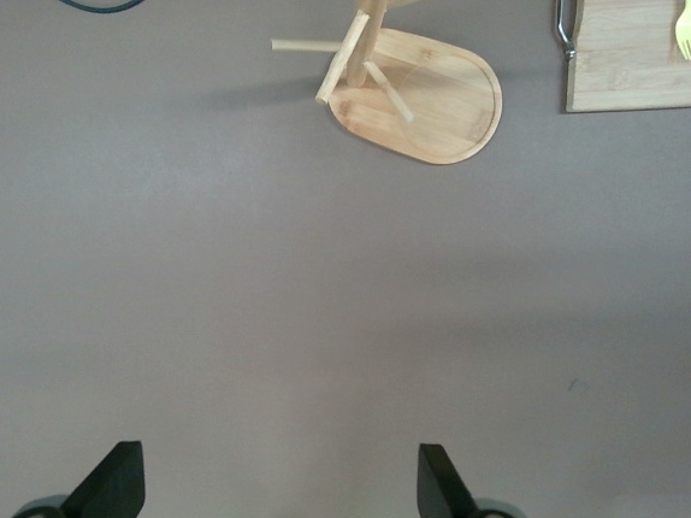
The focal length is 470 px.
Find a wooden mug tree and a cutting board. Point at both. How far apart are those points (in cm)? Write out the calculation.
Wooden mug tree: pixel (427, 105), depth ≈ 57.3 cm
Cutting board: pixel (627, 66), depth ≈ 55.0 cm
Offset across the image ≈ 23.5 cm
Depth offset = 57.3 - 55.0 = 2.3 cm
Distance = √(offset across the image² + depth offset²) = √(23.5² + 2.3²) = 23.6 cm
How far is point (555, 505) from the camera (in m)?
0.679
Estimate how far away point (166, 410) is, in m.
0.677
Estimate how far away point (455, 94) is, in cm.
56.9
